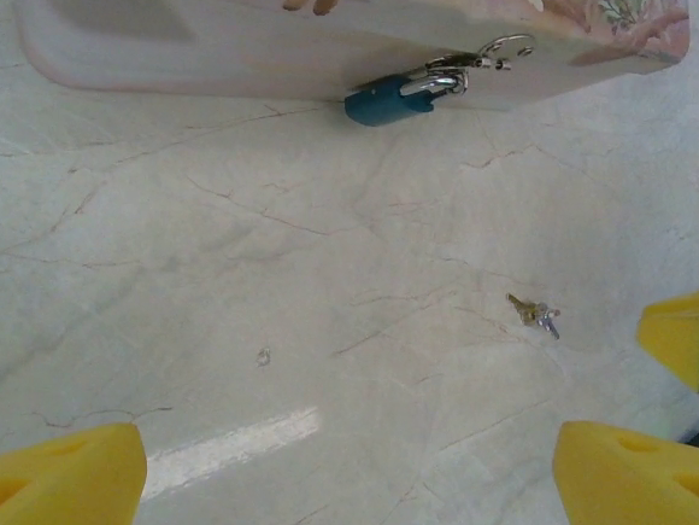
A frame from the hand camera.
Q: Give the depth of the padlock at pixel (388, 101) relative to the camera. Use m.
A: 0.174 m
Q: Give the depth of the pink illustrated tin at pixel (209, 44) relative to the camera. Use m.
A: 0.119 m
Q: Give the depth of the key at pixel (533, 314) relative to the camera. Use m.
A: 0.282 m
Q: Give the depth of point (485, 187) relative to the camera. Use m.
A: 0.256 m
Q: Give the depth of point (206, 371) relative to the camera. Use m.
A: 0.166 m
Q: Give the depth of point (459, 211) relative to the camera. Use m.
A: 0.244 m
